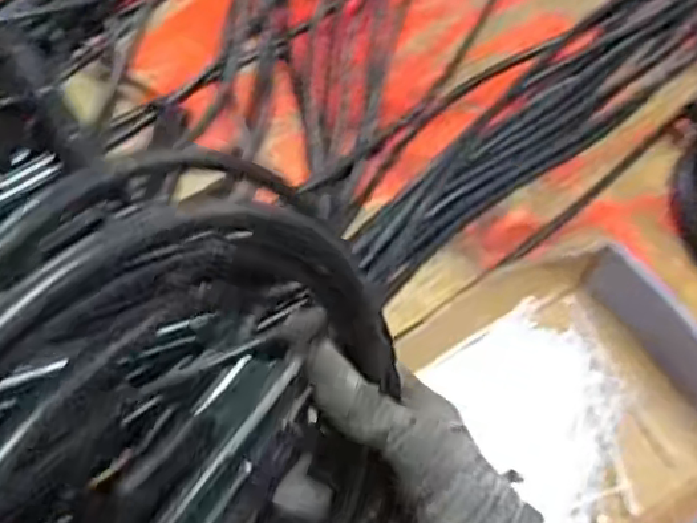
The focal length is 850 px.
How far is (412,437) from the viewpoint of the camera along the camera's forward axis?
1.054 feet

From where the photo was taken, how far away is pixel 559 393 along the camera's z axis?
2.006 ft

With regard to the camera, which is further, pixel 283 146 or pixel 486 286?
pixel 283 146

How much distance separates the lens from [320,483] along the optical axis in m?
0.365

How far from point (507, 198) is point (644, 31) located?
22.9 centimetres

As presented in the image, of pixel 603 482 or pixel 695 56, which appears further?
pixel 695 56

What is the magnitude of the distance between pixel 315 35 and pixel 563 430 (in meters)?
0.412

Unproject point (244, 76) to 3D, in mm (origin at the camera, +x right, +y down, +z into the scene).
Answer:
(-89, -160, 737)

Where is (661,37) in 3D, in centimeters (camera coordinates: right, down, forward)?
(29.2, -20.8, 78.5)

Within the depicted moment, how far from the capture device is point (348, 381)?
0.324 m

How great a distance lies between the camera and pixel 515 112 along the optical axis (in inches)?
28.22

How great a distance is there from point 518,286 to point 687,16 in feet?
1.171

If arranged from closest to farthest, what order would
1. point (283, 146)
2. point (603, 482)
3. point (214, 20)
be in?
point (603, 482) < point (283, 146) < point (214, 20)

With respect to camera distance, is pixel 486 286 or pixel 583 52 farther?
pixel 583 52

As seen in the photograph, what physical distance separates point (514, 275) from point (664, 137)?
218mm

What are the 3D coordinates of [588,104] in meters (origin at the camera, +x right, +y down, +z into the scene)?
(0.211, -0.138, 0.742)

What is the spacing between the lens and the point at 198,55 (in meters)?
0.771

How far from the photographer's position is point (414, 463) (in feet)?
1.047

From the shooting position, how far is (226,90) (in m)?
0.724

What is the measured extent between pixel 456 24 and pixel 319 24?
0.421 ft

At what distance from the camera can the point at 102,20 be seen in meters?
0.754

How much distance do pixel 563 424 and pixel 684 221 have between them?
0.217 metres

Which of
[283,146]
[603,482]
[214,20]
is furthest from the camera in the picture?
[214,20]
